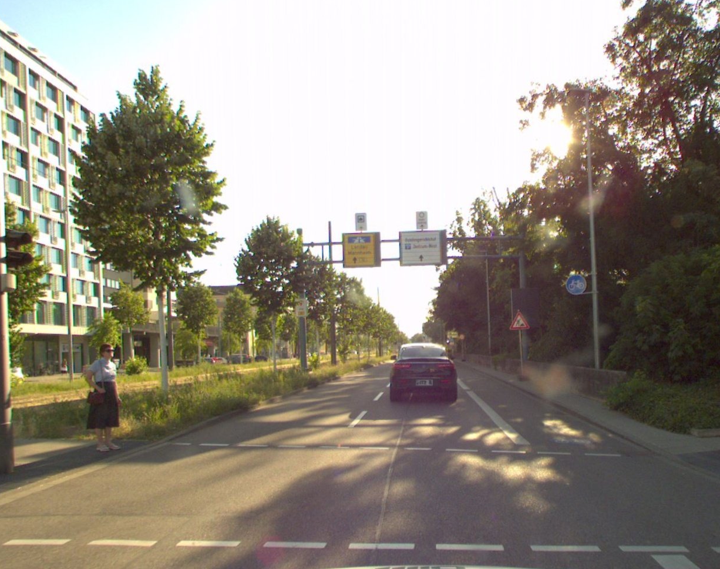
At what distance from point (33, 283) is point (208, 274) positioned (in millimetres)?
13783

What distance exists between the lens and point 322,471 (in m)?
7.17

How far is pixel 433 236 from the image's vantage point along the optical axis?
2805 centimetres

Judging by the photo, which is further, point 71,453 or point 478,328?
point 478,328

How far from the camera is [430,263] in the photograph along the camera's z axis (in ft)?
91.7

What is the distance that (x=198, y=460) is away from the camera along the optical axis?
8.21 meters

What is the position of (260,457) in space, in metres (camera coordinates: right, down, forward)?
(-1.43, 2.53, 8.35)

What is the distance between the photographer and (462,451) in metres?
8.49

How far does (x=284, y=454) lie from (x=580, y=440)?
498cm

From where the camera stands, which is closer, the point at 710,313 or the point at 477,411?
the point at 710,313

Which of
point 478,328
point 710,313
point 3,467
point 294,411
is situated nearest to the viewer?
point 3,467

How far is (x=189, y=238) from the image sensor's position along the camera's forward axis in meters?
14.7

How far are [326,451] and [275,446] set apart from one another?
45.4 inches

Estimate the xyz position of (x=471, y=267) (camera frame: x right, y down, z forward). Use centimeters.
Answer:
(895, -125, 4467)

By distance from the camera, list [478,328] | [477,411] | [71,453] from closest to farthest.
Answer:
1. [71,453]
2. [477,411]
3. [478,328]

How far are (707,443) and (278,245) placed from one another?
1728 centimetres

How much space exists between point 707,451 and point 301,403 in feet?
37.6

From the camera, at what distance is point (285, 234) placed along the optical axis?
2329 cm

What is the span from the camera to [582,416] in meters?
12.0

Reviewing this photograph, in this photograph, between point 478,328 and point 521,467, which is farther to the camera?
point 478,328

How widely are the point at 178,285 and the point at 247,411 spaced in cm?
352

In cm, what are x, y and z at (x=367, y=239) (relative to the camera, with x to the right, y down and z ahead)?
(55, -211, 2838)

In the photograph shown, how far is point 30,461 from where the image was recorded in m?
8.50
